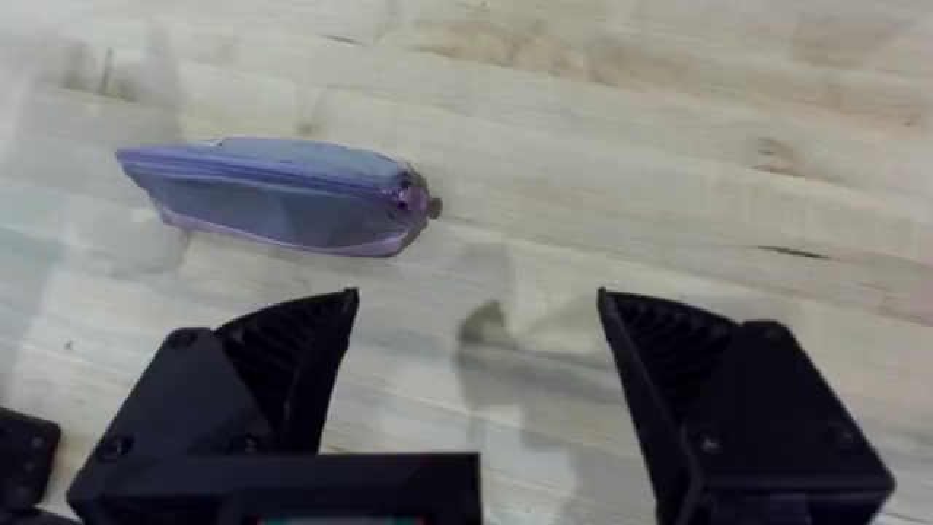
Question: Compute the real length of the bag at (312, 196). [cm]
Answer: From one end to the other, the bag at (312, 196) is roughly 22.1 centimetres.

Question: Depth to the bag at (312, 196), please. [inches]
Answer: The bag at (312, 196) is at a depth of 14.1 inches.

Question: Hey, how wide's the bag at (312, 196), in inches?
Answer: A grasp on the bag at (312, 196) requires a jaw opening of about 3.2 inches.

